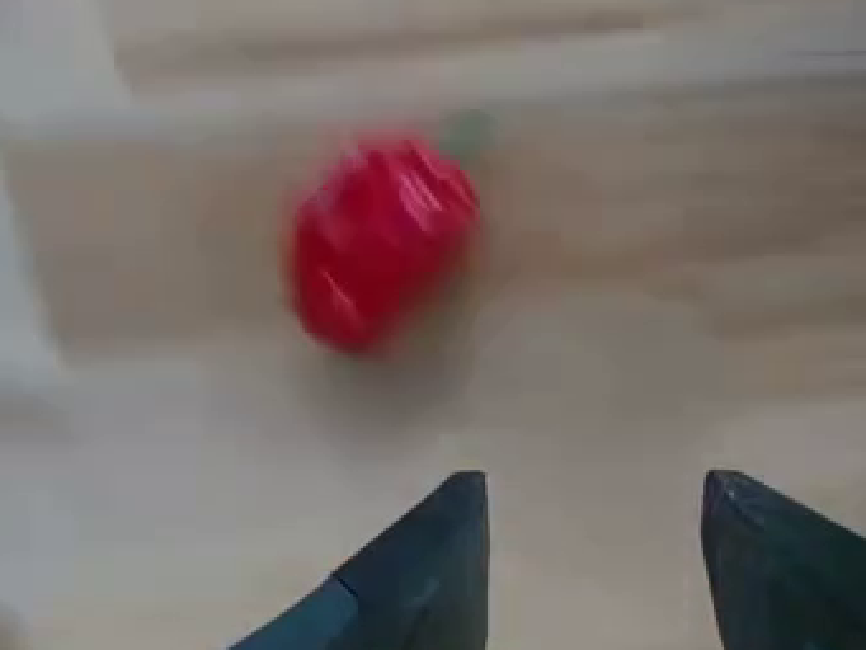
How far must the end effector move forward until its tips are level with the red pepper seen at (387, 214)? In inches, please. about 1.4 inches
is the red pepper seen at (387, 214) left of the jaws yes
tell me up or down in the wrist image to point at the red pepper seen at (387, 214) up
